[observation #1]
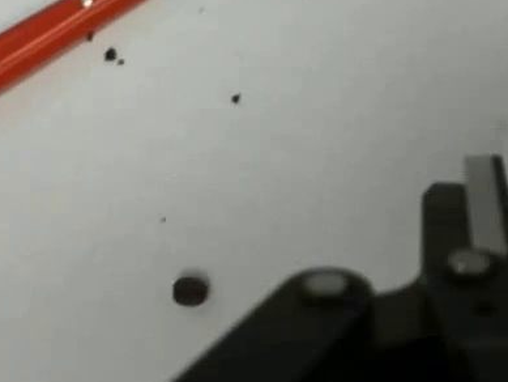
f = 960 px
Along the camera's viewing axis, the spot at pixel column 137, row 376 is 33 cm out.
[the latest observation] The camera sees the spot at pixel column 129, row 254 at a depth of 33 cm.
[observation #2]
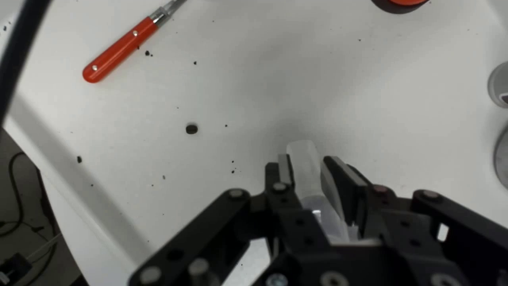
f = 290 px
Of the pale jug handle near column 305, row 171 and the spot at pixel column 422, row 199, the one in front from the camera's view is the spot at pixel column 422, row 199.
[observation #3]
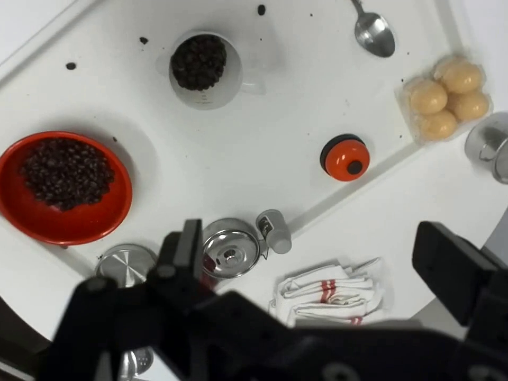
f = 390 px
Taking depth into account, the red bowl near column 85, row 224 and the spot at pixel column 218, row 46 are 32 cm apart.
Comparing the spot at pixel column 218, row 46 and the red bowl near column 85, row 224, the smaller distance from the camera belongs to the spot at pixel column 218, row 46.
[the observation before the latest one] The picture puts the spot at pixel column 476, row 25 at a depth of 30 cm.
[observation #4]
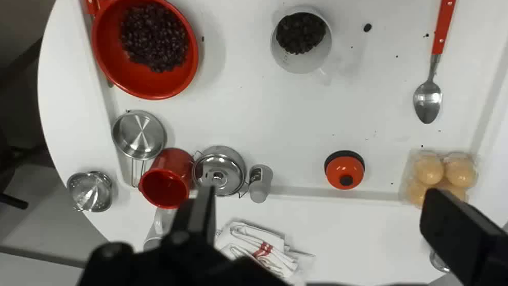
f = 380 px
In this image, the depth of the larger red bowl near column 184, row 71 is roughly 64 cm.
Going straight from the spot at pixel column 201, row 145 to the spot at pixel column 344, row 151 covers 27 cm.
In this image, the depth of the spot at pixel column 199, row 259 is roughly 10 cm.
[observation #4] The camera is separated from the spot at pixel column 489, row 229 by 13 cm.
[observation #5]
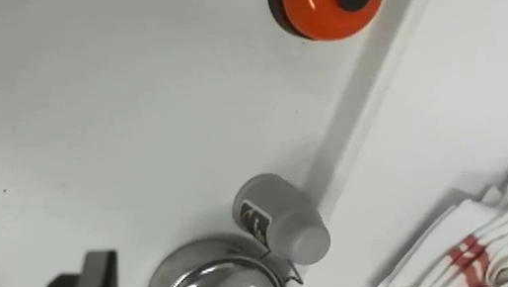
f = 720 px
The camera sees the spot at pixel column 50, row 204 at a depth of 46 cm.
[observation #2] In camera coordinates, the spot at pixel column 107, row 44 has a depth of 28 cm.
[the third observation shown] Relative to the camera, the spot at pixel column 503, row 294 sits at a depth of 11 cm.
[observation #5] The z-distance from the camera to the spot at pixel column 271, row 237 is 48 cm.
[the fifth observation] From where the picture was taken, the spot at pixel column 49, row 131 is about 44 cm away.
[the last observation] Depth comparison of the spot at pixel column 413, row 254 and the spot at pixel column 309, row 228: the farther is the spot at pixel column 413, row 254.
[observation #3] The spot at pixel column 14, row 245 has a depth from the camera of 57 cm.
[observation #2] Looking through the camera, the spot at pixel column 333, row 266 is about 8 cm away.
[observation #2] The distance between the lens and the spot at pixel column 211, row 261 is 9 cm.
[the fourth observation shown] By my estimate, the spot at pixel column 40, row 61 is 69 cm from the camera.
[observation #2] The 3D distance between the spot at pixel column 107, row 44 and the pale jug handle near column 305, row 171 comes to 24 cm.
